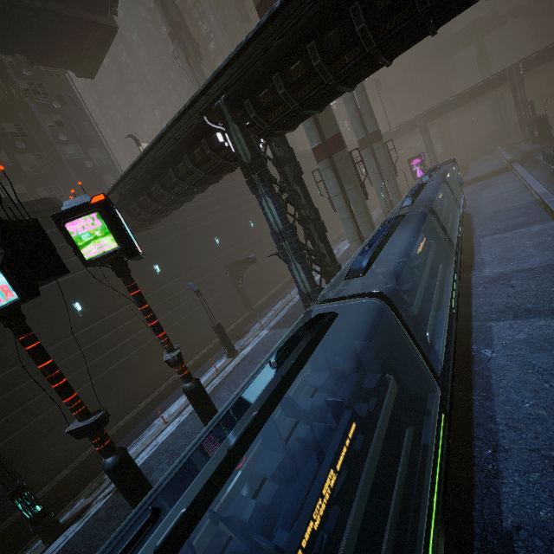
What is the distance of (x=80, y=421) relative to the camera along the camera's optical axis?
6109 mm

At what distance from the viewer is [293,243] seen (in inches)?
457

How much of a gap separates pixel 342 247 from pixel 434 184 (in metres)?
15.9

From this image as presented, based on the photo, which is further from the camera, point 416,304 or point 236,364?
point 236,364

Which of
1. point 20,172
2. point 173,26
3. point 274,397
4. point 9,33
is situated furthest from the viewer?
point 173,26

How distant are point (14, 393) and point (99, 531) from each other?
8485 millimetres

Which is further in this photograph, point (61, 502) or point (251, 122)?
point (61, 502)

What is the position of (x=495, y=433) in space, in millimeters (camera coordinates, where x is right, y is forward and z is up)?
(6442, 8164, -4605)

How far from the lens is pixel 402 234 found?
1330 cm

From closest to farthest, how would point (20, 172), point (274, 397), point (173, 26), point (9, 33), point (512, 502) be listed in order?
point (274, 397) → point (512, 502) → point (9, 33) → point (20, 172) → point (173, 26)

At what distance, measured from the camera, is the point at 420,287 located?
8375mm

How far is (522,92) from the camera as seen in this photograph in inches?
1714

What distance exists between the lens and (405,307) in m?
8.27

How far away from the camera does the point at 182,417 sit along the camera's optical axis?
1428 centimetres

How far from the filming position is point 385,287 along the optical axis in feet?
25.8

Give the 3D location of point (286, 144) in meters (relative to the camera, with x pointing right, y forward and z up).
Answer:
(0.42, 12.70, 6.05)

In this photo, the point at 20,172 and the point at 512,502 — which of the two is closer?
the point at 512,502

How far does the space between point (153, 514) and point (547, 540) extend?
8174mm

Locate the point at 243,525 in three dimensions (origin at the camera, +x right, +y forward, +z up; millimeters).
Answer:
(-484, 4023, -3615)

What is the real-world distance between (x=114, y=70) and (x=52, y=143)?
53.6 m

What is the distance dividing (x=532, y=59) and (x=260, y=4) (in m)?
48.5

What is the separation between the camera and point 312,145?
19.1m

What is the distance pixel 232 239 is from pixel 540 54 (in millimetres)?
53608
